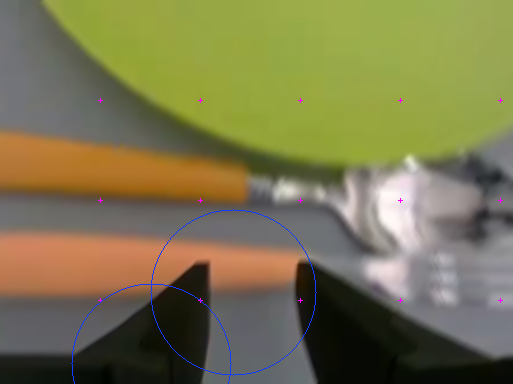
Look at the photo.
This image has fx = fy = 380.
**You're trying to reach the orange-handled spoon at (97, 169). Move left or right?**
Left.

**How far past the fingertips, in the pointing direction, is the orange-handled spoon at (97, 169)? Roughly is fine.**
3 centimeters.

